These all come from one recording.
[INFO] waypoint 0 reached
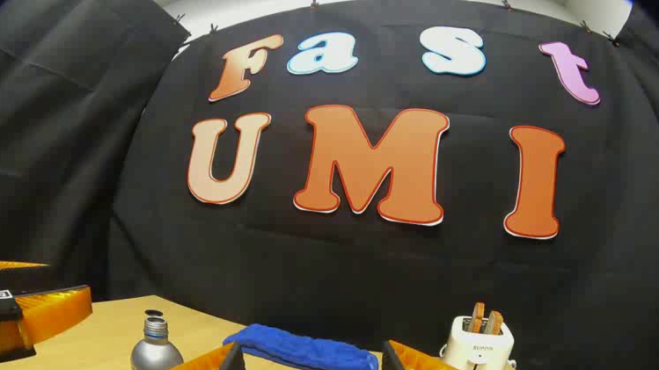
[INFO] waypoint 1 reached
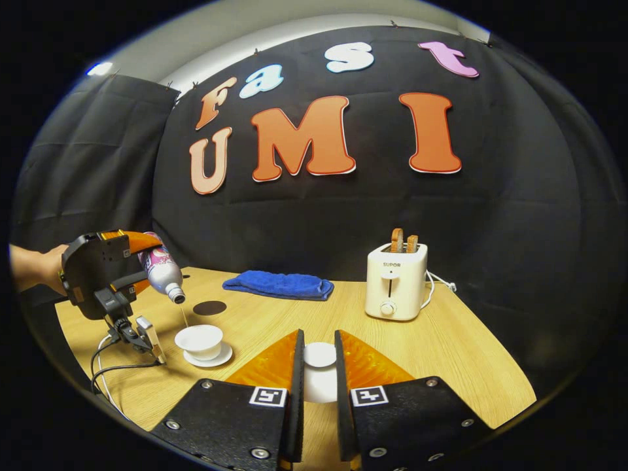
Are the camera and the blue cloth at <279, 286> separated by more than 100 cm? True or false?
False
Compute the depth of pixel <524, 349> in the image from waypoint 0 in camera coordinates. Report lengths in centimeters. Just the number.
44.8
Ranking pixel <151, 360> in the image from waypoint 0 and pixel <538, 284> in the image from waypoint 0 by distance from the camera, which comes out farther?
pixel <538, 284> in the image from waypoint 0
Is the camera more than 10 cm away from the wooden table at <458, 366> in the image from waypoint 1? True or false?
True
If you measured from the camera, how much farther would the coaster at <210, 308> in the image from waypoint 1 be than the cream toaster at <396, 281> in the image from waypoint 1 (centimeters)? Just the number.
10.4
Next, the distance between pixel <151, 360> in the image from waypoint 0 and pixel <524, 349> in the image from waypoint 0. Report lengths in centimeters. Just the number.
76.2
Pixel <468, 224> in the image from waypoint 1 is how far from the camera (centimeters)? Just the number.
46.7
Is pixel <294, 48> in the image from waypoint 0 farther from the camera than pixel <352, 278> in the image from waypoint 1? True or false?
True
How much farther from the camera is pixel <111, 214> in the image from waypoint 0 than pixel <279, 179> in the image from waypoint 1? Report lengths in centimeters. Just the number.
21.1
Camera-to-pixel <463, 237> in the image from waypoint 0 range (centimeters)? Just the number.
54.8
